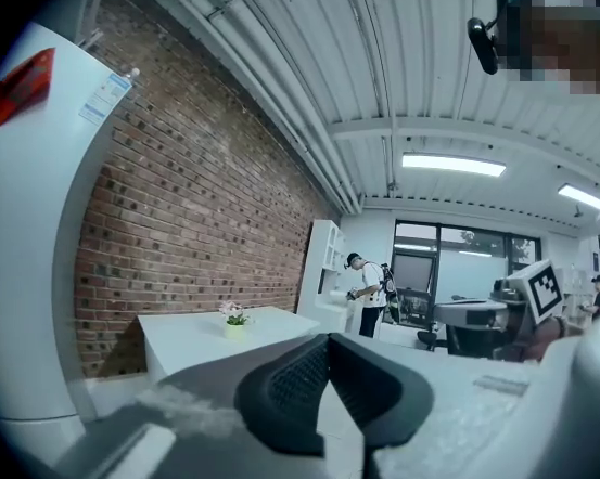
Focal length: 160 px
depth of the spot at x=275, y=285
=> 1727 millimetres
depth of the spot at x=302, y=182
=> 2013 millimetres
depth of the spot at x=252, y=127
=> 1269 millimetres
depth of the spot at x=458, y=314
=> 140 millimetres
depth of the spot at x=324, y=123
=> 1701 millimetres
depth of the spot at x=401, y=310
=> 2574 millimetres
